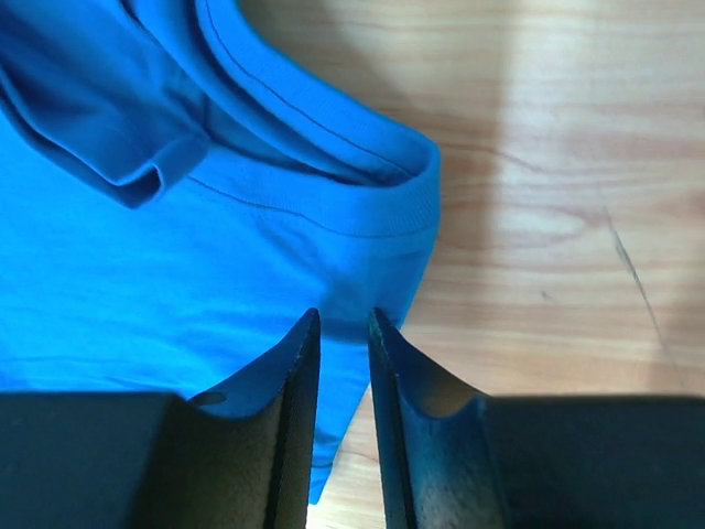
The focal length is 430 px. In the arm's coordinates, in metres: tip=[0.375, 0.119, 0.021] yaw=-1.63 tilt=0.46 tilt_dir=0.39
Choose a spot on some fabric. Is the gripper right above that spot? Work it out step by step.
Fabric: at (253, 198)
Spot straight below the gripper: (345, 317)
Gap right in the image ≈ -0.030 m
Gap up in the image ≈ 0.042 m
Image right, in the arm's axes = (cos(yaw), sin(yaw)) = (cos(-1.63), sin(-1.63)) = (-0.059, -0.998)
Image up, in the arm's axes = (-sin(yaw), cos(yaw)) = (0.998, -0.059)
Move = gap right × image right + gap up × image up = -0.030 × (-0.059, -0.998) + 0.042 × (0.998, -0.059) = (0.044, 0.027) m
New position = tip + move = (0.375, 0.119) + (0.044, 0.027) = (0.419, 0.146) m
Distance to move = √(0.044² + 0.027²) = 0.052 m
Lined up (within 0.02 m)? 0.052 ≥ 0.02, so no
